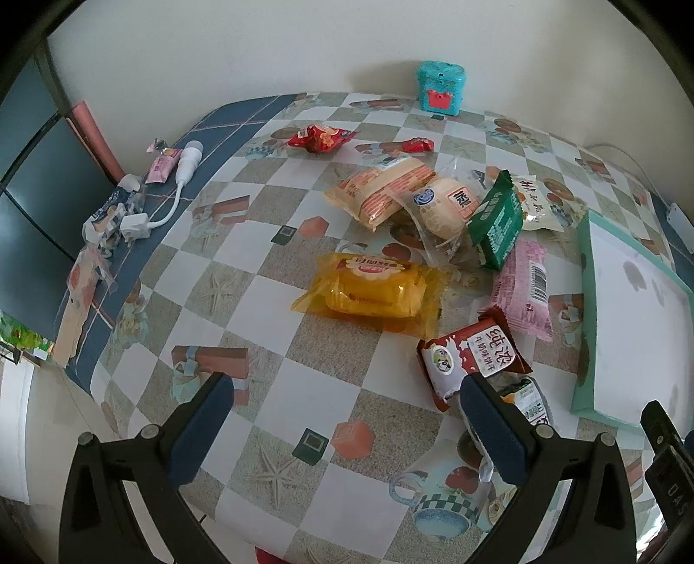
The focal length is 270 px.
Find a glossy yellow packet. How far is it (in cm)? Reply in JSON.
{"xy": [377, 292], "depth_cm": 18.4}
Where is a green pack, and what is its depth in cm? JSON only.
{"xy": [495, 227], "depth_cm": 17.6}
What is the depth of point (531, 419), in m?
0.14
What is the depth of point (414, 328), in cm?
21.0
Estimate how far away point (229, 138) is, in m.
0.41
